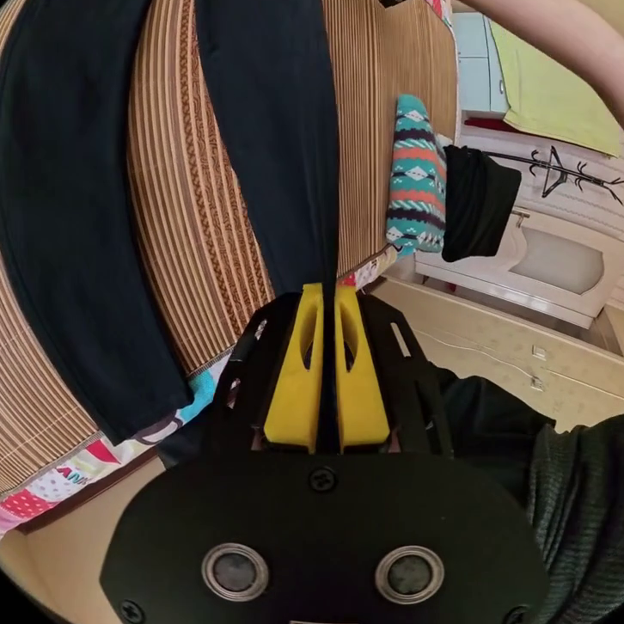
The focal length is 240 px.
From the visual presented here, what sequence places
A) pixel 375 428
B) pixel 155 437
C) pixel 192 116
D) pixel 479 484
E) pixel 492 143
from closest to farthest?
pixel 479 484 < pixel 375 428 < pixel 192 116 < pixel 155 437 < pixel 492 143

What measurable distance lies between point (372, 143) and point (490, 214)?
0.437 meters

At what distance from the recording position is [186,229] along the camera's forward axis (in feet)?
0.707

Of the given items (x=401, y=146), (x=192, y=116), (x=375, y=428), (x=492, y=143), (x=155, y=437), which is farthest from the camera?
(x=492, y=143)

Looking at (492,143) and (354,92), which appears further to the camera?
(492,143)

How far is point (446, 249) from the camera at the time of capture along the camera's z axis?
645 mm

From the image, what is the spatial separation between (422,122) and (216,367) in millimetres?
583

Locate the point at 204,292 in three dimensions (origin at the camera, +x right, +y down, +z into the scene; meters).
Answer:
(-0.117, -0.019, 0.252)

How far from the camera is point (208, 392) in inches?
11.32

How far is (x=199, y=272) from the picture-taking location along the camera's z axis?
0.241 m

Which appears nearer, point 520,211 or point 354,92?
point 354,92

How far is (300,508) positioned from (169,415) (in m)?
0.275

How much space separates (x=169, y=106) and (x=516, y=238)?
206.2 cm

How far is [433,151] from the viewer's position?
0.399 meters

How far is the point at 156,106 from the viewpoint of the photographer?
14.2cm

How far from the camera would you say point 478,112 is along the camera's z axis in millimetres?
943

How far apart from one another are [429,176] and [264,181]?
0.371 meters

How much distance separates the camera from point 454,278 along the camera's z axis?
7.142ft

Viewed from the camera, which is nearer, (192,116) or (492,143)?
(192,116)

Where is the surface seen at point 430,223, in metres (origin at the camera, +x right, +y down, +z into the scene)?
(0.256, -0.191, 0.464)

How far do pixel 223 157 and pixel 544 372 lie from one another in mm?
1516

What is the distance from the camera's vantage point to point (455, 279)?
7.135 ft

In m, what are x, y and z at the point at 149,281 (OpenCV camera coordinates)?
(-0.156, -0.026, 0.202)
